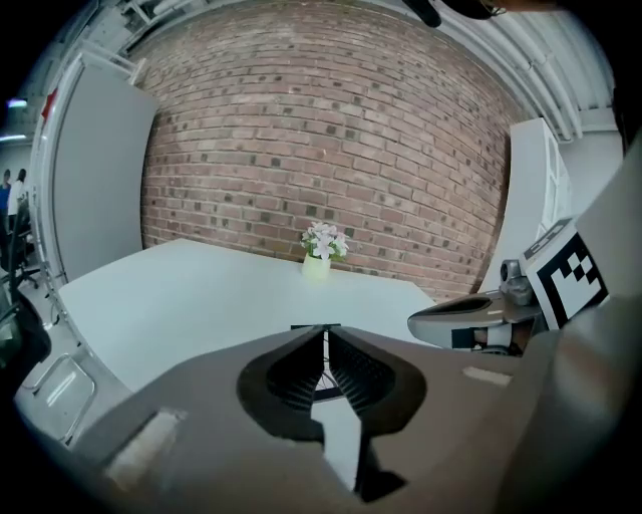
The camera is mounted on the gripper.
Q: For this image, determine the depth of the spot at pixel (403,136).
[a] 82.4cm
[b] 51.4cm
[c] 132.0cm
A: b
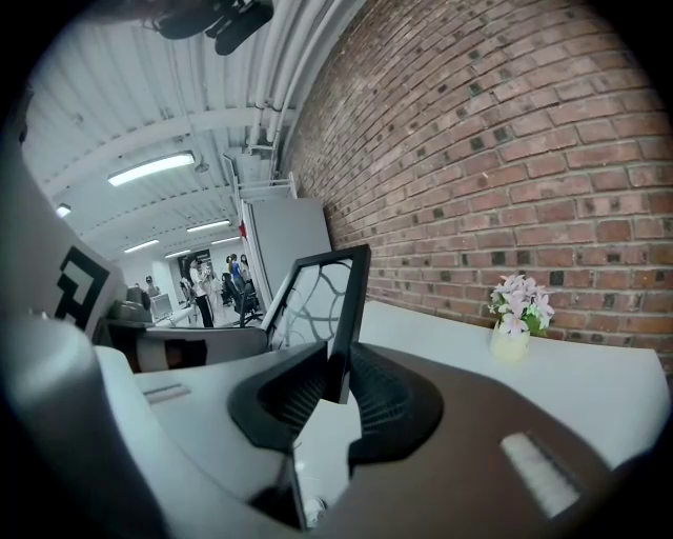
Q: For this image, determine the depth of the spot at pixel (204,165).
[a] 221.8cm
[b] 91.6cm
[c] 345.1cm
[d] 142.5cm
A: d
